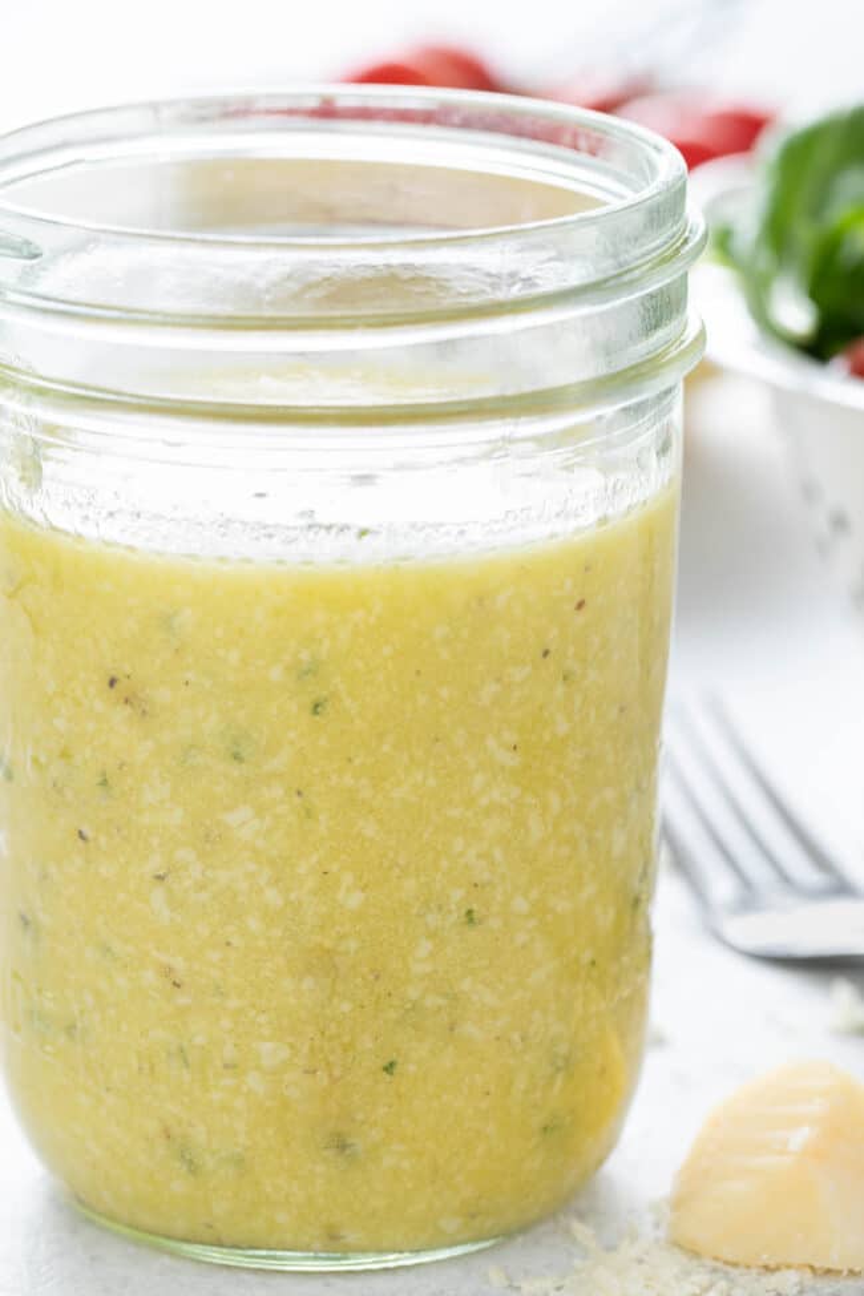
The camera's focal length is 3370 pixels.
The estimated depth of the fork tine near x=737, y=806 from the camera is 51 centimeters.
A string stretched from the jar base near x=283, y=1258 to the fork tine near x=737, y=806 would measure 13 centimeters.
